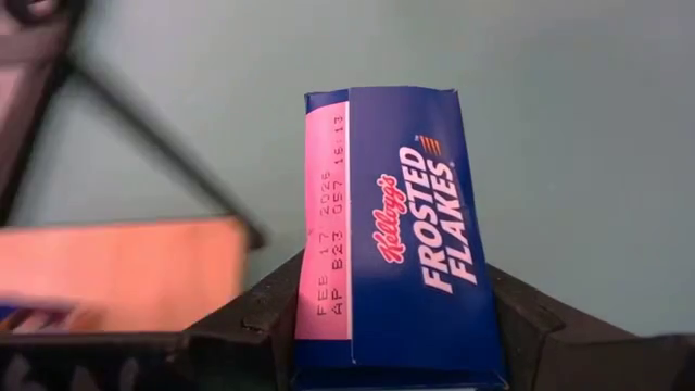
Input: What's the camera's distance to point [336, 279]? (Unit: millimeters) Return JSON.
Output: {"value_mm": 71}
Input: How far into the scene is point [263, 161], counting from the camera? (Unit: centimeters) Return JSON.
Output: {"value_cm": 27}
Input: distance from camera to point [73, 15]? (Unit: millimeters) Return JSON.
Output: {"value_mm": 334}
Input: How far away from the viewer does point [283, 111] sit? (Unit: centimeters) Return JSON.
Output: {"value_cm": 28}
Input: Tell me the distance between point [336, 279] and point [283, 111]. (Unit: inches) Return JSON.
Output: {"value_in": 9}
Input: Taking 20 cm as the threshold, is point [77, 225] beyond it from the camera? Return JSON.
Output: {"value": true}
